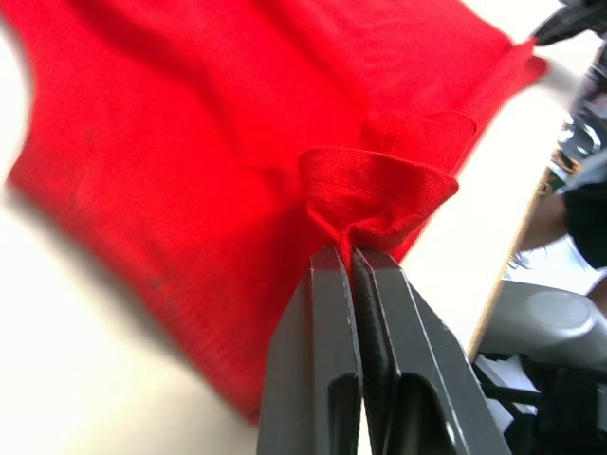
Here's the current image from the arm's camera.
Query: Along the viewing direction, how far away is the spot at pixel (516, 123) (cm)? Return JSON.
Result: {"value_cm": 27.5}
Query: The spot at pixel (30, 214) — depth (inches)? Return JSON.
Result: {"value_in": 4.4}
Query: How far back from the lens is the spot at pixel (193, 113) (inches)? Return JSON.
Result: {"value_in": 5.9}
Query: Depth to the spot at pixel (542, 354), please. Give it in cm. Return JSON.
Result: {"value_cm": 40.9}
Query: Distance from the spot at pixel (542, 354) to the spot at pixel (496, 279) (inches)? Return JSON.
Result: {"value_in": 12.0}
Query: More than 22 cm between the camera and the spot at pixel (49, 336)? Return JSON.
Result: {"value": false}
